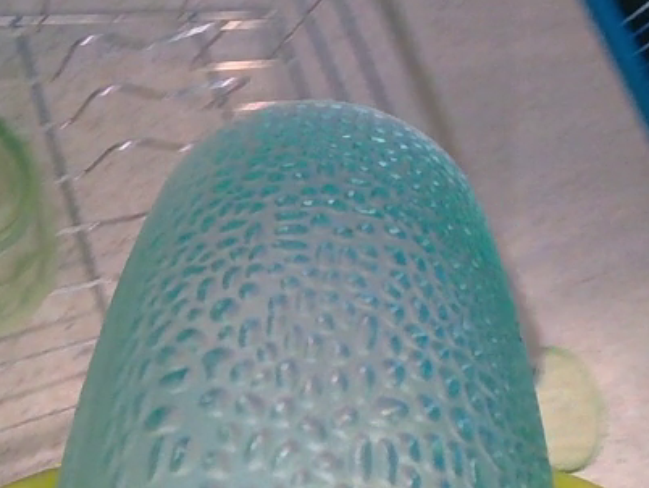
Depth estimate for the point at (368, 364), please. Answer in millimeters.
~62 millimeters.
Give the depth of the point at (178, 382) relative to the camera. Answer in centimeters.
~6.1 centimeters.
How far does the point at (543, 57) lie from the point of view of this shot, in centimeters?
~61.3 centimeters.
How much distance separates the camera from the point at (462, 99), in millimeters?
~541 millimeters.
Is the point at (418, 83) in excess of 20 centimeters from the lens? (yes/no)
Yes.
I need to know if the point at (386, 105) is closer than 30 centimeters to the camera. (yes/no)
No.
